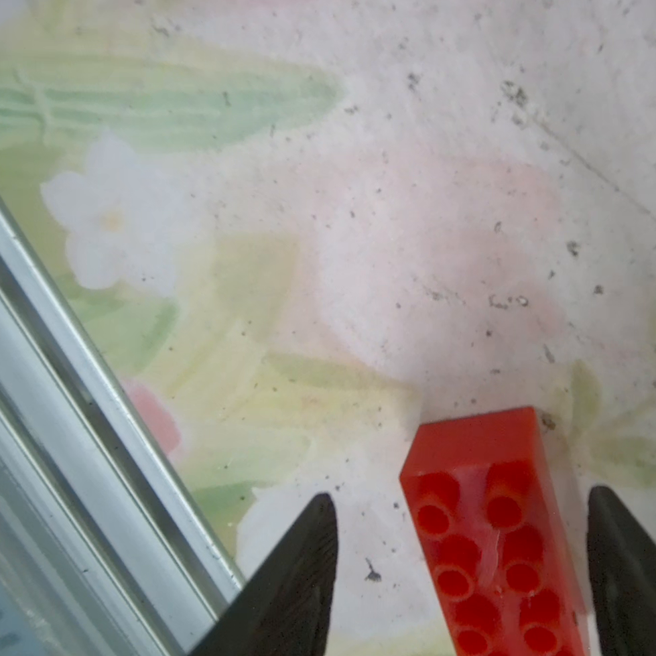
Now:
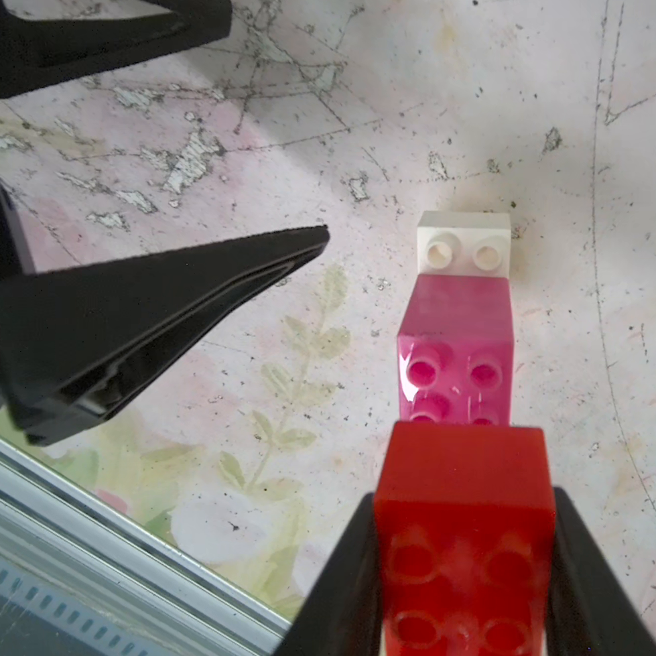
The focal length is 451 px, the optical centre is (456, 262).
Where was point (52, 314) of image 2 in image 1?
moved
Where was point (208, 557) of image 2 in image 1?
hidden
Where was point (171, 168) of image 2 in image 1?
out of view
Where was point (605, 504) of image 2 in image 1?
out of view
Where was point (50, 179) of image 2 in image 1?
out of view
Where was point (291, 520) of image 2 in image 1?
hidden
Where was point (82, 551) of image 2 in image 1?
[45, 484]
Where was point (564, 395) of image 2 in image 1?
out of view
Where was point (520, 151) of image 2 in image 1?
out of view
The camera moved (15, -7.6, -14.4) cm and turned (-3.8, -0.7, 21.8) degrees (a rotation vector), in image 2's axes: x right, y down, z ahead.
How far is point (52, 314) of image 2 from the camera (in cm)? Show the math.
Same point in image 1: it moved, so can't triangulate
Depth by eye: about 8.8 cm
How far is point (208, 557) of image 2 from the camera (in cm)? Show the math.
Same point in image 1: hidden, so can't triangulate
Depth by eye: about 29.9 cm
